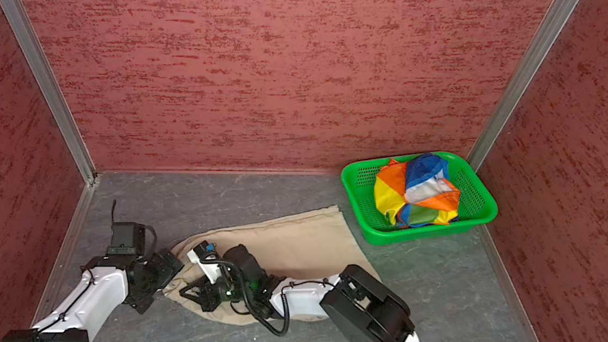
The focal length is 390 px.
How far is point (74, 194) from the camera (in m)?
1.199
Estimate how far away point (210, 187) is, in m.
1.206
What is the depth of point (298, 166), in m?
1.263
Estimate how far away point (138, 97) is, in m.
1.063
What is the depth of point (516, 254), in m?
1.044
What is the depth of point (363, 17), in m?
0.893
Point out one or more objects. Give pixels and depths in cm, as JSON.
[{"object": "green plastic basket", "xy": [429, 196], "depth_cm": 98.2}, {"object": "multicolour shorts", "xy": [419, 191], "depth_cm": 101.5}]
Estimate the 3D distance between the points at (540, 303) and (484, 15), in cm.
69.1
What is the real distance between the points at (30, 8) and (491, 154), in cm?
126.4
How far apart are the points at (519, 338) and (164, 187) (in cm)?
101.9
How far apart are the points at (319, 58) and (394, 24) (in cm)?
18.3
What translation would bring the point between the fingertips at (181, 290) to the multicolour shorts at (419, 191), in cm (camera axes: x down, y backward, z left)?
-24.0, -7.7, -59.9
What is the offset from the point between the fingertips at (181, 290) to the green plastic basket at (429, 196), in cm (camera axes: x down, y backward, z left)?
-22.4, -4.3, -60.8
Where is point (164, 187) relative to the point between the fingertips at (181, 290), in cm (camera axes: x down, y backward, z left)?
-26.3, -27.1, 10.8
